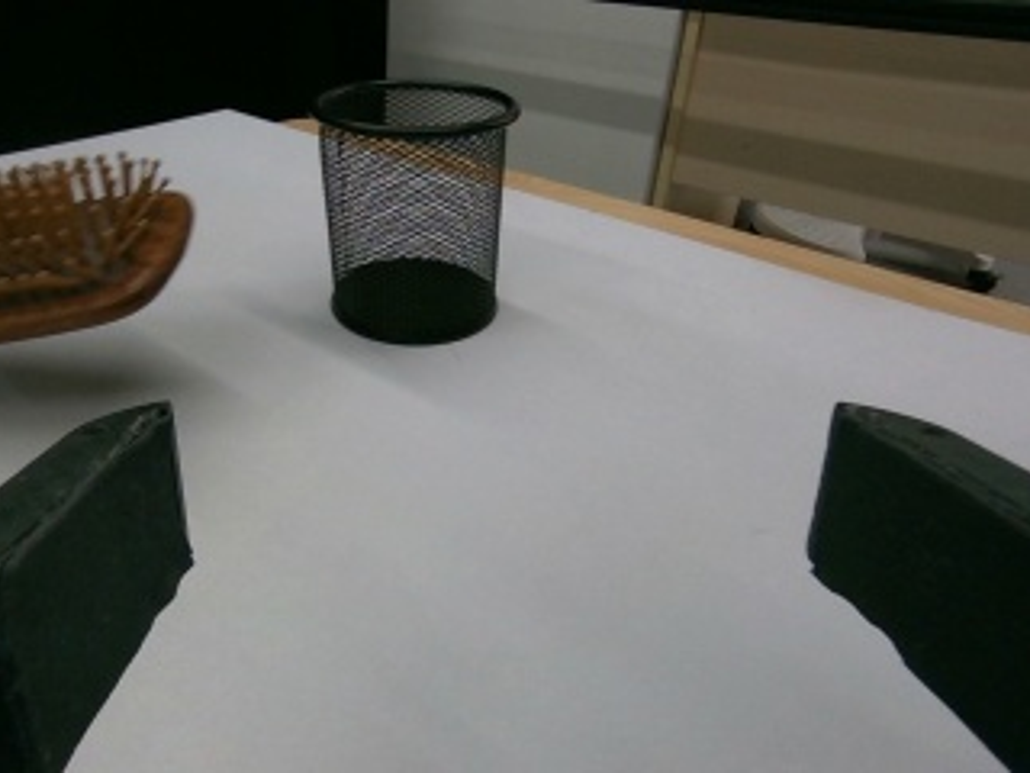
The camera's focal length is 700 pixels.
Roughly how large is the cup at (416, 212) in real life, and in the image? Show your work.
Actual size ≈ 12.4 cm
Endpoints: (416, 82), (416, 343)
Apparent size = 343 - 82 = 261 px
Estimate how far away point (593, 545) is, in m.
0.217
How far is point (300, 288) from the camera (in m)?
0.363
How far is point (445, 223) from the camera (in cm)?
29.0
